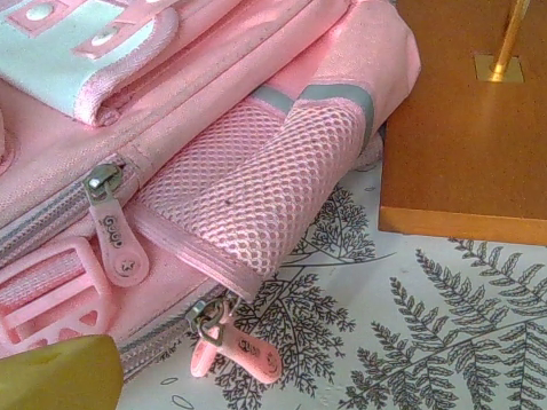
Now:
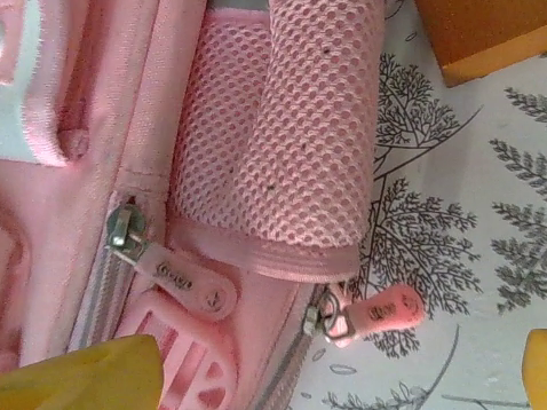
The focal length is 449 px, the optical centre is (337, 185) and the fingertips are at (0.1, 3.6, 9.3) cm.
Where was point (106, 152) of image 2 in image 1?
[127, 129]
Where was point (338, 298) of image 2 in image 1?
[224, 312]
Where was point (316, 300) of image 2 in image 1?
[208, 298]
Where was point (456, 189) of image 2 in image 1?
[350, 299]
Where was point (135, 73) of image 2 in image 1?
[182, 97]
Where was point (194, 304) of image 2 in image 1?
[111, 261]
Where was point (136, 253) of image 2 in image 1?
[99, 200]
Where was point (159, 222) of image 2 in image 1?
[129, 192]
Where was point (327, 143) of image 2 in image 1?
[283, 191]
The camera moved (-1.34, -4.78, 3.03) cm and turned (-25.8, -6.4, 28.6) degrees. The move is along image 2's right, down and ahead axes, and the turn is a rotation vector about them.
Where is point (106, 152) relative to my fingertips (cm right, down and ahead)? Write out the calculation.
In image 1: (127, 129)
Lens distortion: small
With the camera's turn undone = (127, 129) rotated by (25.8, 6.4, -28.6) degrees = (112, 26)
Disparity in y = 26 - 152 = -126 px
Pixels from centre = 26 - 185 = -159 px
Depth = (focal length × move down - pixels from centre × move ahead) / disparity = (449 × (-4.78) - (-159) × 3.03) / (-126) = (-2146.22 - (-481.77)) / (-126) = -1664.45 / (-126) = 13.2 cm
Right of the camera = (x - centre x) × depth / focal length = (106 - 337) × 13.2 / 449 = -6.8 cm
Down from the camera = (y - centre y) × depth / focal length = (152 - 185) × 13.2 / 449 = -1.0 cm
Offset = (right, down, depth) - fingertips = (-6.8, -1.0, 13.2) - (0.1, 3.6, 9.3) = (-6.9, -4.6, 3.9) cm
Is that point where the fingertips would close? no
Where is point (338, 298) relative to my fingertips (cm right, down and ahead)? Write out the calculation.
In image 1: (224, 312)
Lens distortion: small
With the camera's turn undone = (224, 312) rotated by (25.8, 6.4, -28.6) degrees = (300, 138)
Disparity in y = 138 - 298 = -160 px
Pixels from centre = 138 - 185 = -47 px
Depth = (focal length × move down - pixels from centre × move ahead) / disparity = (449 × (-4.78) - (-47) × 3.03) / (-160) = (-2146.22 - (-142.41)) / (-160) = -2003.81 / (-160) = 12.5 cm
Right of the camera = (x - centre x) × depth / focal length = (338 - 337) × 12.5 / 449 = 0.0 cm
Down from the camera = (y - centre y) × depth / focal length = (298 - 185) × 12.5 / 449 = 3.1 cm
Offset = (right, down, depth) - fingertips = (0.0, 3.1, 12.5) - (0.1, 3.6, 9.3) = (-0.1, -0.5, 3.2) cm
Is that point where the fingertips would close? no
